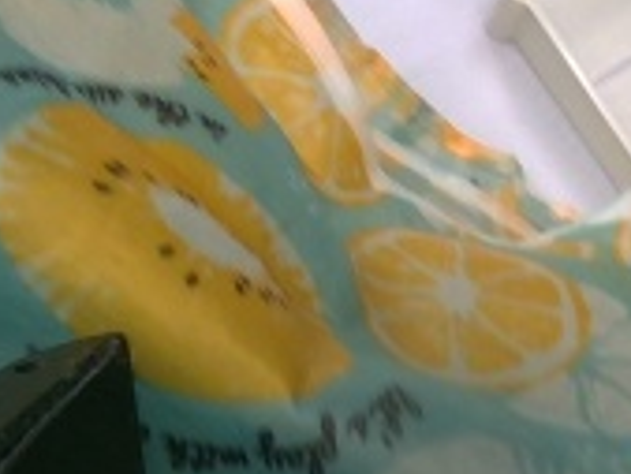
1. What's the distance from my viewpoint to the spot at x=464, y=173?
0.351 m.
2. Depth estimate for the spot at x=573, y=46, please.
0.395 m.
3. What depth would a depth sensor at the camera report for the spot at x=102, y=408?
0.087 m.
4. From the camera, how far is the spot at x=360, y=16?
0.395 m.
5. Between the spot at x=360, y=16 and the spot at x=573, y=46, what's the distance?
0.105 m.
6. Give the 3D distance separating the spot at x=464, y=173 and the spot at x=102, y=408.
0.281 m.
